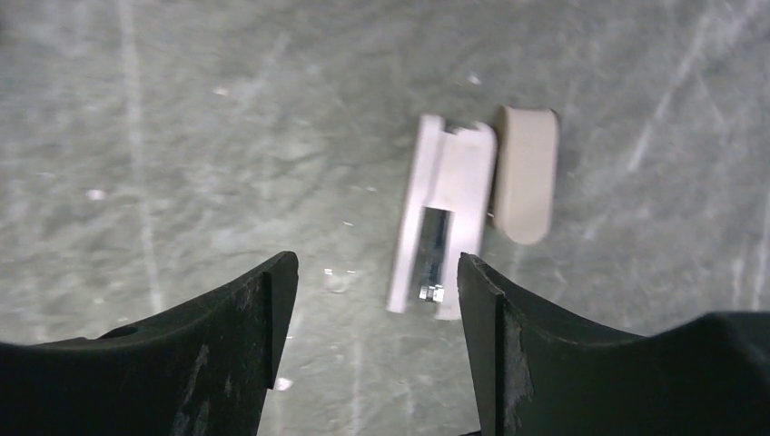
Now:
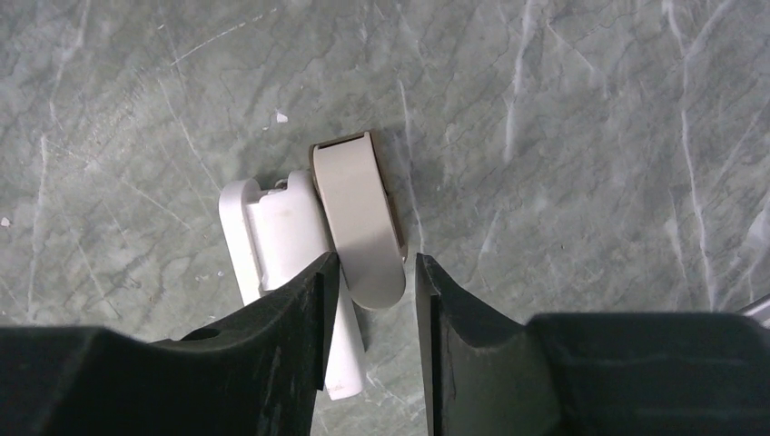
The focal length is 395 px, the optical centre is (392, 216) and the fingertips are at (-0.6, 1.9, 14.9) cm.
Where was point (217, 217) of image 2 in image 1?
[390, 140]
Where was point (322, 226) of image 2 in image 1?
[492, 167]
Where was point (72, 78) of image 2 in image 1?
out of view
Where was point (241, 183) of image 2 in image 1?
[437, 117]
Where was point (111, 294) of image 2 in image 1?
[274, 178]
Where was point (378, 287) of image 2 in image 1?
[527, 227]
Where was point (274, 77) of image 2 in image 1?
[482, 47]
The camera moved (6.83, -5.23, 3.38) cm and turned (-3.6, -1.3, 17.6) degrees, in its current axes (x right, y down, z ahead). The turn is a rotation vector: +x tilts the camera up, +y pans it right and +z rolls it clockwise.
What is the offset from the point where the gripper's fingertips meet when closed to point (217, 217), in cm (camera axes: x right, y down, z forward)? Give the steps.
In image 1: (390, 140)
Lens distortion: small
Without the rotation = (390, 140) rotated by (3.6, 1.3, -17.6) degrees = (372, 117)
Shift in x = 372 - 217 = 155 px
Pixels from centre = 372 - 392 = -20 px
Depth = (focal length × move right - pixels from centre × move ahead) / shift = (395 × 6.83 - (-20) × 3.38) / 155 = (2697.85 - (-67.6)) / 155 = 2765.45 / 155 = 17.8 cm
Right of the camera = (x - centre x) × depth / focal length = (217 - 392) × 17.8 / 395 = -7.9 cm
Down from the camera = (y - centre y) × depth / focal length = (217 - 216) × 17.8 / 395 = 0.0 cm
From the fingertips = (right, down, depth) - fingertips = (-7.9, 0.0, 17.8) - (-0.6, 1.9, 14.9) = (-7.3, -1.9, 2.9) cm
Between the fingers? no
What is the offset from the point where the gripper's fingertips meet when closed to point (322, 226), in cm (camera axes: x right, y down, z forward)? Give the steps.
In image 1: (492, 167)
Lens distortion: small
Without the rotation = (492, 167) rotated by (3.6, 1.3, -17.6) degrees = (479, 112)
Shift in x = 479 - 322 = 157 px
Pixels from centre = 479 - 392 = 87 px
Depth = (focal length × move right - pixels from centre × move ahead) / shift = (395 × 6.83 - 87 × 3.38) / 157 = (2697.85 - 294.06) / 157 = 2403.79 / 157 = 15.3 cm
Right of the camera = (x - centre x) × depth / focal length = (322 - 392) × 15.3 / 395 = -2.7 cm
Down from the camera = (y - centre y) × depth / focal length = (226 - 216) × 15.3 / 395 = 0.4 cm
From the fingertips = (right, down, depth) - fingertips = (-2.7, 0.4, 15.3) - (-0.6, 1.9, 14.9) = (-2.1, -1.5, 0.4) cm
Between the fingers? maybe
